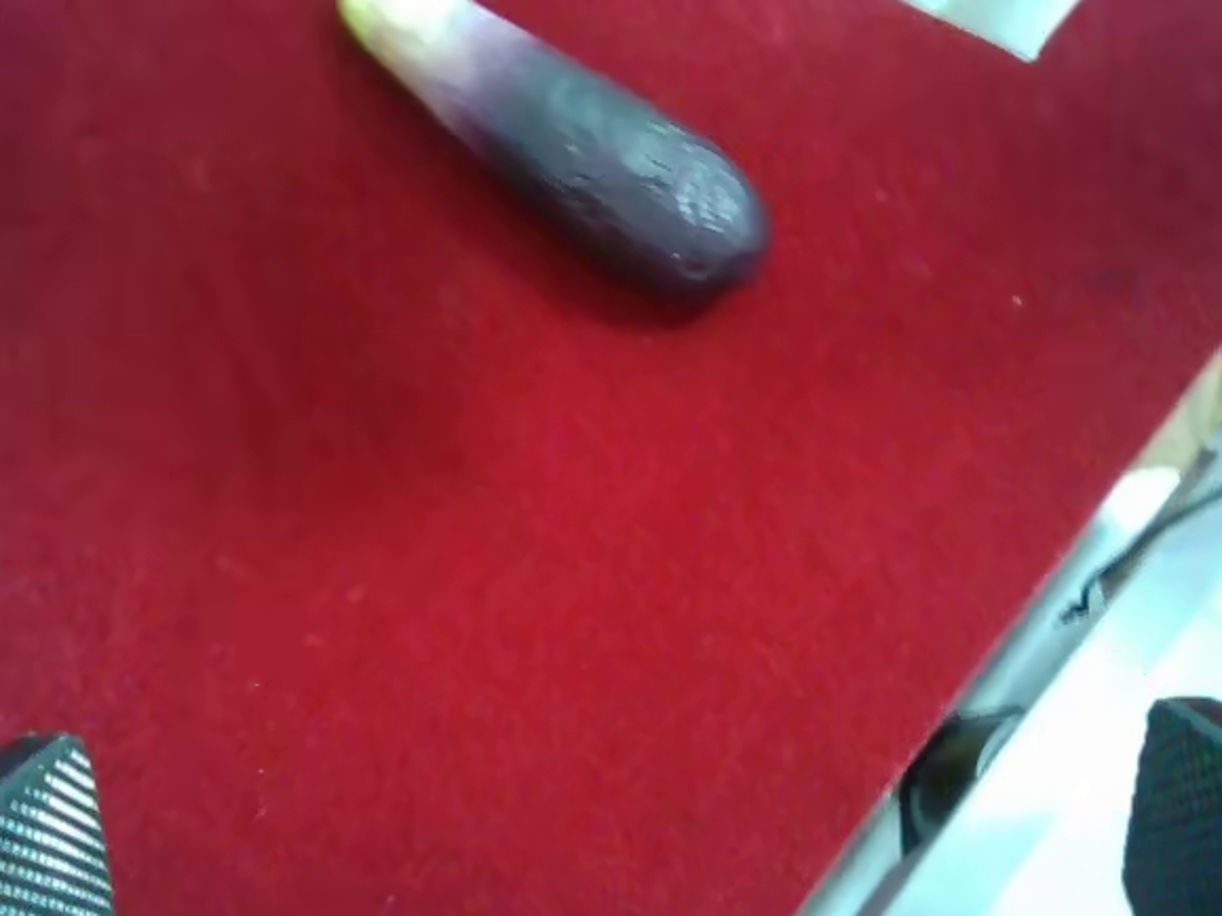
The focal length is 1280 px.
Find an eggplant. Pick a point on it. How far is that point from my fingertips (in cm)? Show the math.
Where the fingertips would meet: at (617, 809), depth ≈ 12.0 cm
Eggplant: at (596, 159), depth ≈ 35.9 cm
Forward = object depth − fingertip depth = 35.9 − 12.0 = 23.9 cm
Right of the fingertips ≈ 0.1 cm
Down from the fingertips ≈ -12.6 cm
Straight-line distance = √(forward² + right² + down²) = √(23.9² + 0.1² + (-12.6)²) = 27.0 cm
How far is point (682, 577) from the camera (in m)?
0.373
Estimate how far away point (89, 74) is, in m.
0.393
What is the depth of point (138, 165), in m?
0.388
